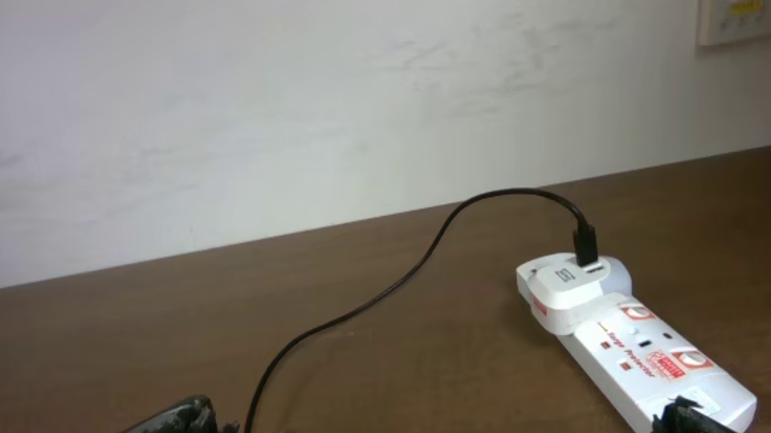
**In this picture, the white adapter is left of the gripper or right?
[a] right
[b] left**
a

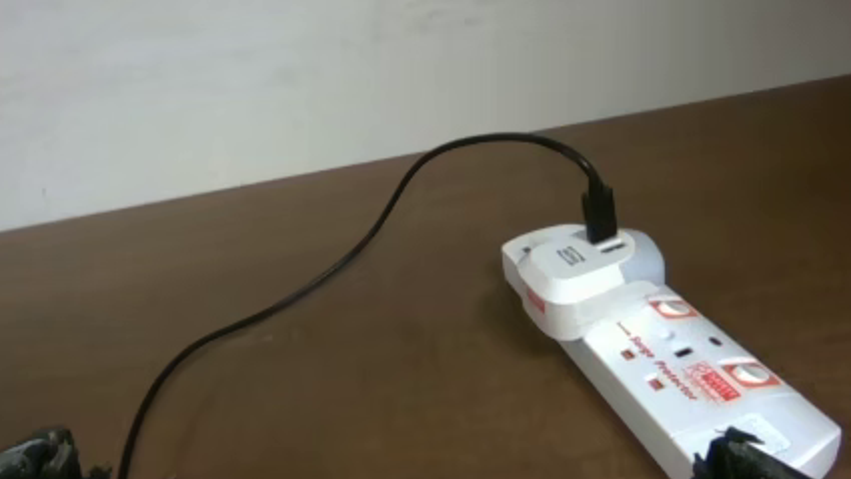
**In this picture, the white adapter is left of the gripper or right?
[a] left
[b] right**
b

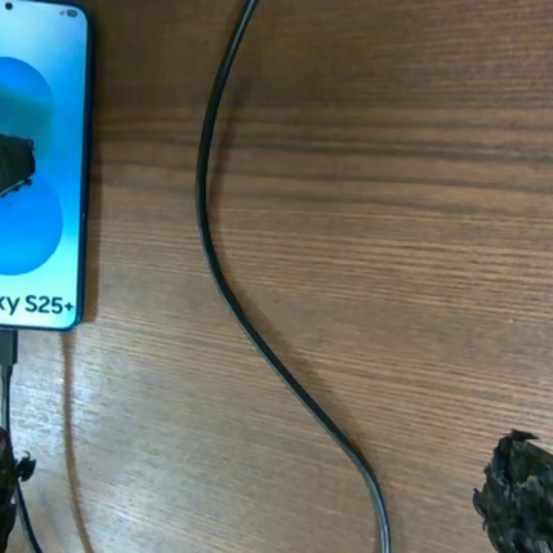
**In this picture, the phone is left of the gripper or right?
[a] right
[b] left**
b

